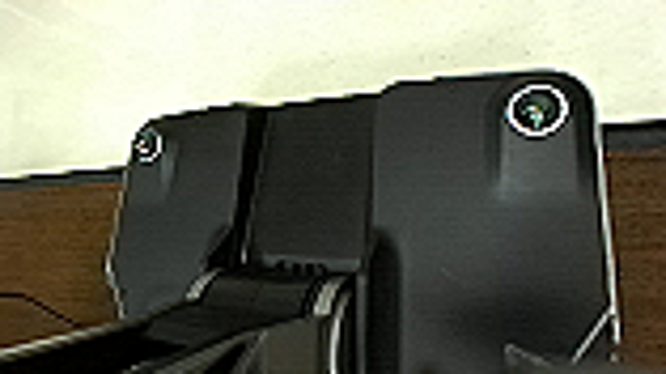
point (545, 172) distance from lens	396 mm
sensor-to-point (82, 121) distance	1088 mm
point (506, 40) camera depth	704 mm
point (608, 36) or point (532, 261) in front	Point (532, 261)
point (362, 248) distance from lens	467 mm
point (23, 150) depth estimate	1181 mm
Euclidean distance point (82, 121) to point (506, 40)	1109 mm
